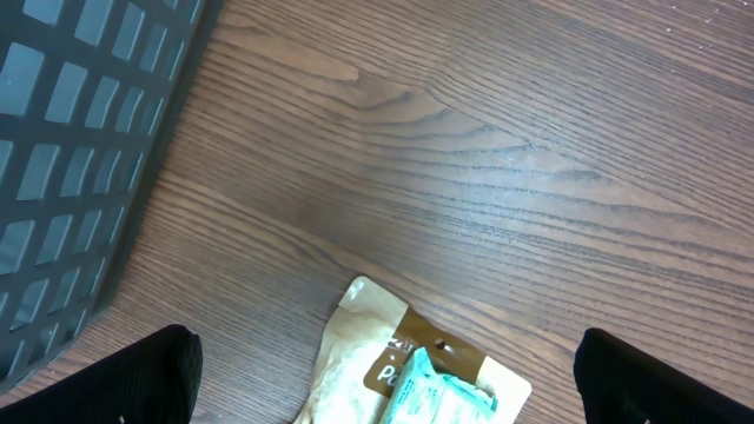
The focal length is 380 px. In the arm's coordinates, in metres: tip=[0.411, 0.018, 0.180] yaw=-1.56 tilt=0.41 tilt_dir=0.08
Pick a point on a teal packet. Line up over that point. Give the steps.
Teal packet: pixel (436, 399)
Going straight down, the gripper lands at: (385, 248)
Error right in the image ~ 0.035 m
Error up in the image ~ -0.094 m
Image right, in the arm's axes = (cos(yaw), sin(yaw)) = (cos(-1.56), sin(-1.56)) = (0.011, -1.000)
Image up, in the arm's axes = (-sin(yaw), cos(yaw)) = (1.000, 0.011)
Move = error right * image right + error up * image up = 0.035 * (0.011, -1.000) + (-0.094) * (1.000, 0.011) = (-0.094, -0.036) m
Goal = tip + move = (0.411, 0.018) + (-0.094, -0.036) = (0.317, -0.018) m
Length of the move = sqrt((-0.094)**2 + (-0.036)**2) = 0.101 m
Lined up before moving (within 0.02 m)? 0.101 >= 0.02, so no
